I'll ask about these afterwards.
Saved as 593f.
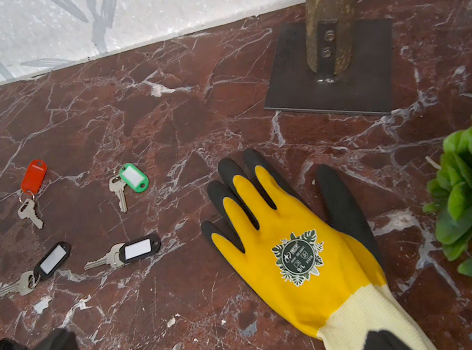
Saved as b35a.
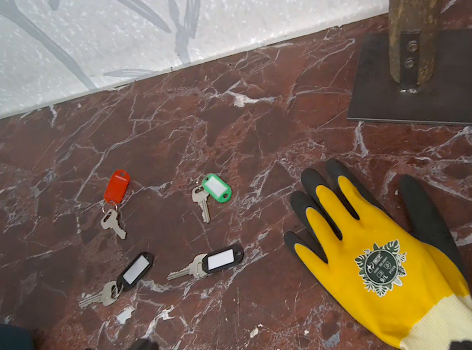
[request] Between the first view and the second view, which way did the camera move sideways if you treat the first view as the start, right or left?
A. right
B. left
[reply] B
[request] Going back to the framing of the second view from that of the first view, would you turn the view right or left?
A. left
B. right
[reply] A
